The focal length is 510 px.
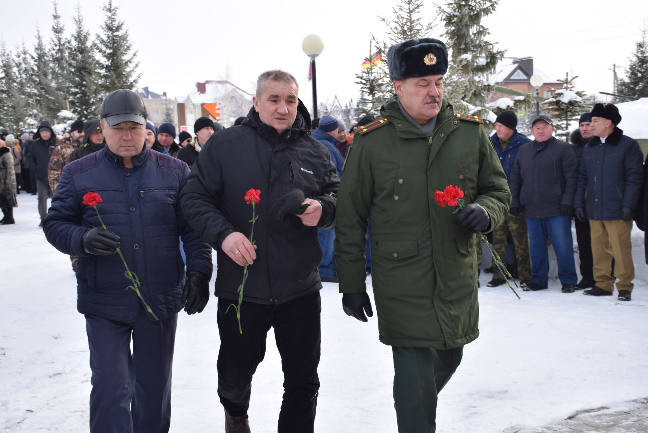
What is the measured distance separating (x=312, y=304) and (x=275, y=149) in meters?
0.90

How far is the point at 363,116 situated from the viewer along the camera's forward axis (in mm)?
10219

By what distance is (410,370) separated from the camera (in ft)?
8.75

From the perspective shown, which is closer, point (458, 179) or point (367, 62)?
point (458, 179)

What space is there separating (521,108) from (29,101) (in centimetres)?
3679

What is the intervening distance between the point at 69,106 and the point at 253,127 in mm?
31074

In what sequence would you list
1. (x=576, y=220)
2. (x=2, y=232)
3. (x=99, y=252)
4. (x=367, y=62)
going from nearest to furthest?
(x=99, y=252) → (x=576, y=220) → (x=2, y=232) → (x=367, y=62)

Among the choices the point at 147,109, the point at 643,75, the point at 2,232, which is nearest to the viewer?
the point at 147,109

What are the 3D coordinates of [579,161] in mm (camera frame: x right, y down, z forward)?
(3423, -742, 6859)

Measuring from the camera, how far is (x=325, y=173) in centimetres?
307

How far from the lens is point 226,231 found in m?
2.62

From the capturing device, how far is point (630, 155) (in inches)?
248

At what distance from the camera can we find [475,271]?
2.87 metres

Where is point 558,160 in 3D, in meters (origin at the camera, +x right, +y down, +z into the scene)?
(3.13, -0.75, 6.83)

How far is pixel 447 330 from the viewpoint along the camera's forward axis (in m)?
2.63

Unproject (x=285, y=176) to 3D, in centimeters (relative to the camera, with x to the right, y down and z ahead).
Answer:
(-21, -22, 284)

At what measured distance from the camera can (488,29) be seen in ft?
46.4

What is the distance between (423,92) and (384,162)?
43 cm

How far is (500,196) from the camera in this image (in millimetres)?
2842

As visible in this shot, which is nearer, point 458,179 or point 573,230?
point 458,179

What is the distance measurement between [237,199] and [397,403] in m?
1.39

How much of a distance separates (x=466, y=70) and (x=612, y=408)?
1209cm

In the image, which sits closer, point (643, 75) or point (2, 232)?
point (2, 232)
